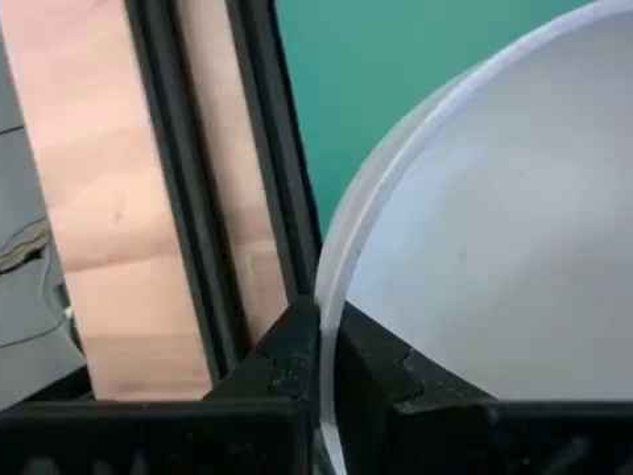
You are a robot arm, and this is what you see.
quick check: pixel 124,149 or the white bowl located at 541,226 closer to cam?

The white bowl located at 541,226

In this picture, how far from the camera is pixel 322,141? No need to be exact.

Roughly 9 inches

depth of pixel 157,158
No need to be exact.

Roughly 9 inches

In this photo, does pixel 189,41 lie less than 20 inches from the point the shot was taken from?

Yes

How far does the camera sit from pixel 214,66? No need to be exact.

Roughly 9 inches

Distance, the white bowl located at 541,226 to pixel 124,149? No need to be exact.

Roughly 8 inches

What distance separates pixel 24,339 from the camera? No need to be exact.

Roughly 43 inches

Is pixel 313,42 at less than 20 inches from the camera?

Yes

